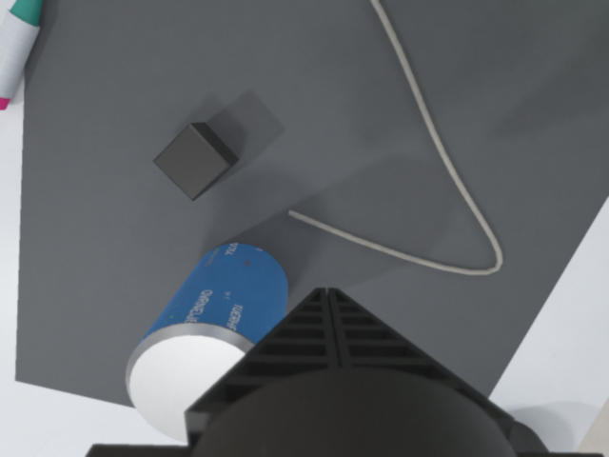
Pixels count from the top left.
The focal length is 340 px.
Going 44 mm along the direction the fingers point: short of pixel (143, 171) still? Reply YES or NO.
YES

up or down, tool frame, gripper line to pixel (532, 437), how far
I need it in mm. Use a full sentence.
Seen from the wrist camera, pixel (532, 437) sits off the gripper axis vertically, at 190 mm down.

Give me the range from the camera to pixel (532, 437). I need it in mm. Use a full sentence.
The depth at pixel (532, 437) is 296 mm.

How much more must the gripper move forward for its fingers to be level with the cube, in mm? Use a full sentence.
Projected onto the approach axis, the distance from the fingertips to the cube comes to 70 mm.

